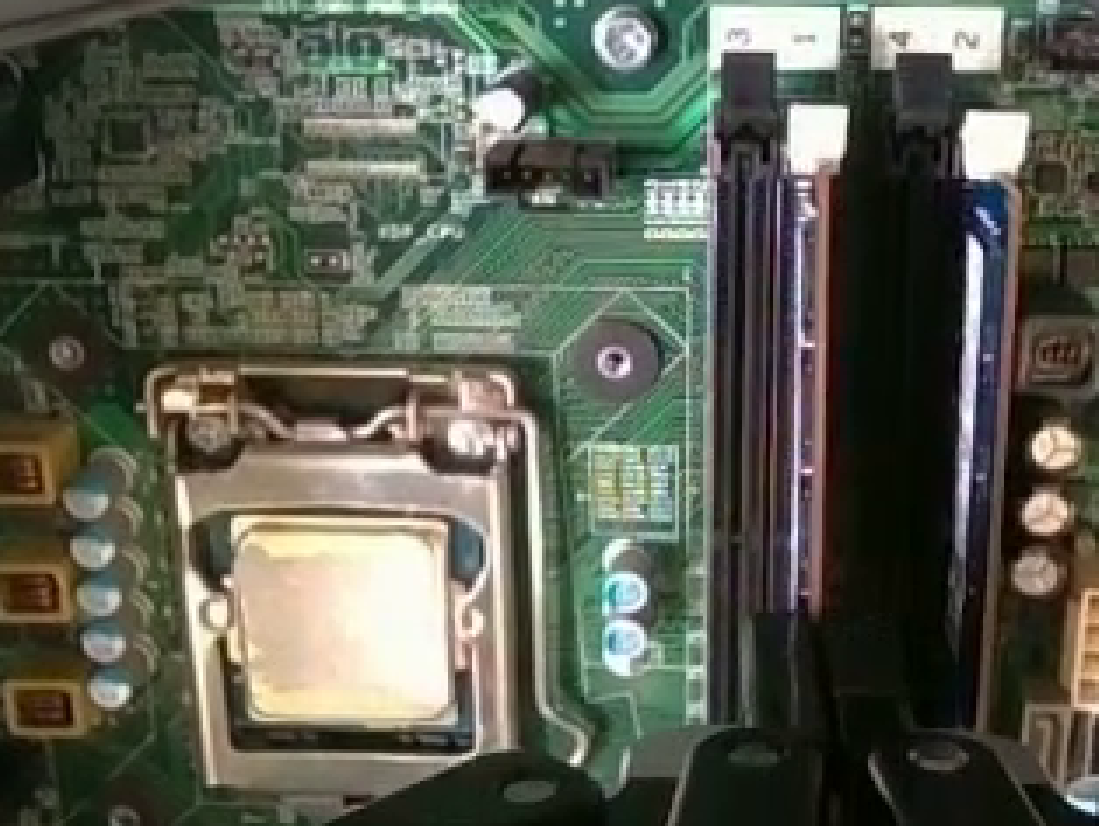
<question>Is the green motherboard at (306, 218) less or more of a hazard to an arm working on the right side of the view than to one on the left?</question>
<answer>Less.</answer>
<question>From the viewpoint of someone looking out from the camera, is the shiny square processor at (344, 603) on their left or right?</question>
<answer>Left.</answer>
